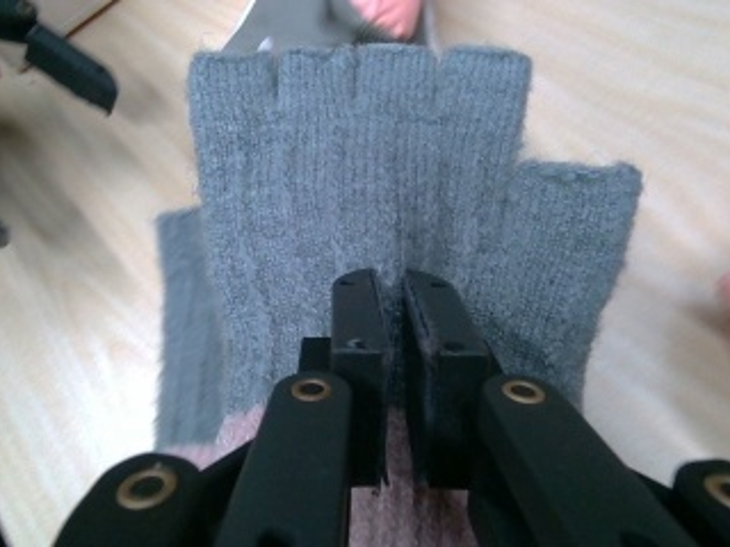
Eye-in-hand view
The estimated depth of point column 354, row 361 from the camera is 7.4 centimeters.
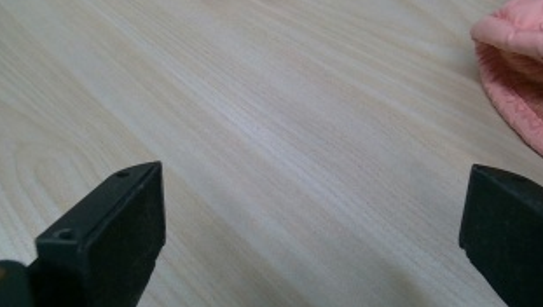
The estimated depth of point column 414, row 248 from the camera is 12.7 centimeters.
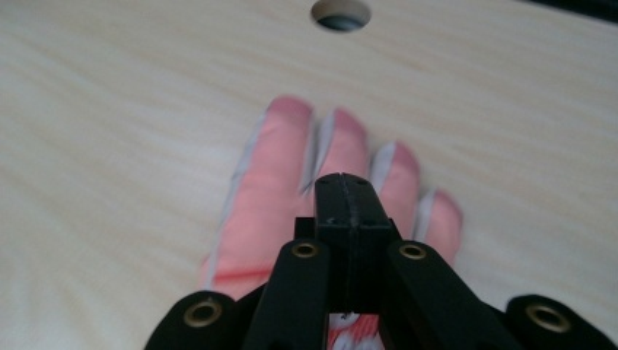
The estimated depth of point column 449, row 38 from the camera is 23.8 centimeters.
